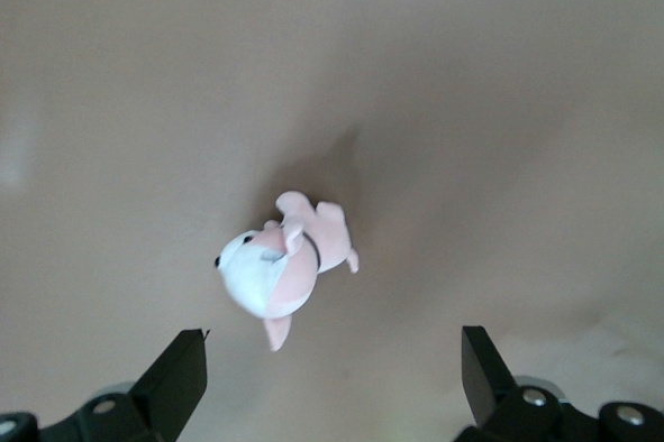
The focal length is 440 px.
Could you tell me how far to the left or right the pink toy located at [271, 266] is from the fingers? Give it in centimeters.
8.4 cm to the left
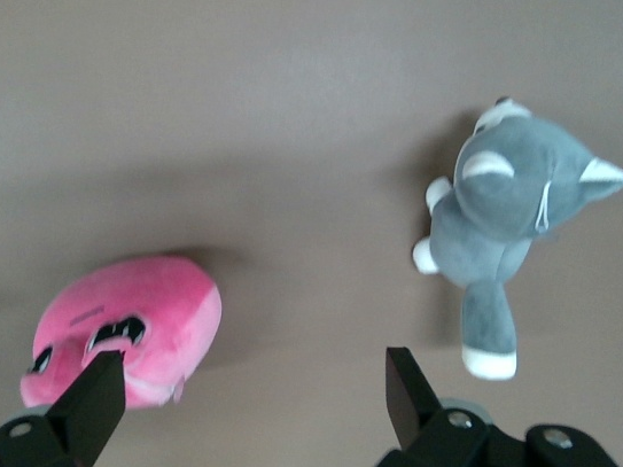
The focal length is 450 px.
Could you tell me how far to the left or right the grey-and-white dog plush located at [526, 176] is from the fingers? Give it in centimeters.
21.6 cm to the right
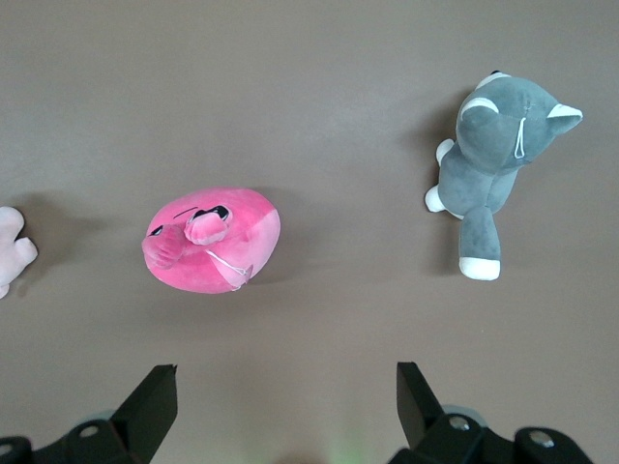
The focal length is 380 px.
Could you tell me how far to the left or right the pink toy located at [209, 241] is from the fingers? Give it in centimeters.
10.0 cm to the left
